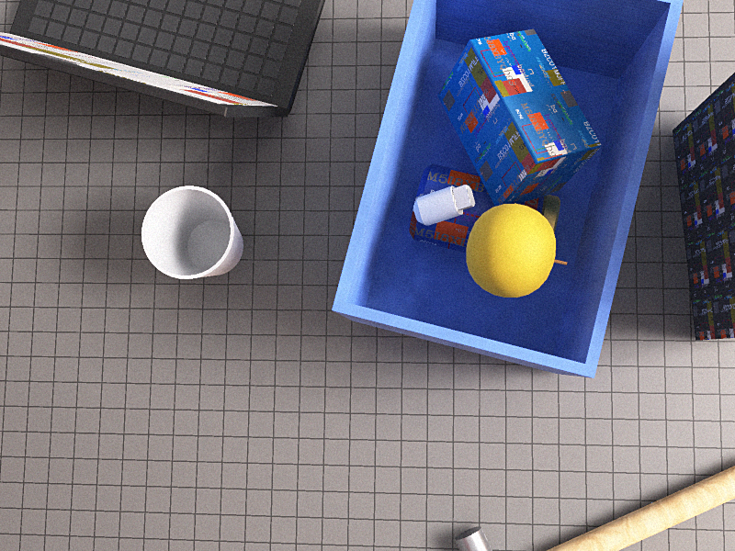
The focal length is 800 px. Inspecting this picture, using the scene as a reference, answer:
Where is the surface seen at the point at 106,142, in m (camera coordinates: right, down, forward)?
(-0.265, -0.135, 0.810)

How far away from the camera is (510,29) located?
728mm

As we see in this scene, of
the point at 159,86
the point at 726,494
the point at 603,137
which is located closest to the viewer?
the point at 159,86

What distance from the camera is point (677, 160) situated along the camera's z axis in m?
0.759

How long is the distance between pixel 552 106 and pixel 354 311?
0.235m

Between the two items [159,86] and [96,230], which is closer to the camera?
[159,86]

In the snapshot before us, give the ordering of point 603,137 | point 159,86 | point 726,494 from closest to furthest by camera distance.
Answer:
point 159,86
point 726,494
point 603,137

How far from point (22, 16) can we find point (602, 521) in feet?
2.484

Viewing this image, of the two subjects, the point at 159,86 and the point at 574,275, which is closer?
the point at 159,86

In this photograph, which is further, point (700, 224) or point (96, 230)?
point (96, 230)

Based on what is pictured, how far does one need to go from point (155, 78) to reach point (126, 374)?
0.286 meters

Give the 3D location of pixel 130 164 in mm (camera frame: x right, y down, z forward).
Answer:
(-240, -112, 806)

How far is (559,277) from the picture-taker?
29.88 inches

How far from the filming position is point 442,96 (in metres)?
0.714

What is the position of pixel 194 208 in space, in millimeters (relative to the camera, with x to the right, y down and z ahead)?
(-163, -64, 751)

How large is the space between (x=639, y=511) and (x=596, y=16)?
43.4cm

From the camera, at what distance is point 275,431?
76.7 centimetres

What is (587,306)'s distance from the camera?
2.085 ft

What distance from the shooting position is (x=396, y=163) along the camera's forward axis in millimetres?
723

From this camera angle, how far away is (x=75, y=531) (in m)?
0.771

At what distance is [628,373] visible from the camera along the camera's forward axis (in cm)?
74.8

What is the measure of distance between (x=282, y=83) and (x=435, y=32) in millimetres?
158

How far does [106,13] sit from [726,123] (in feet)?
1.957
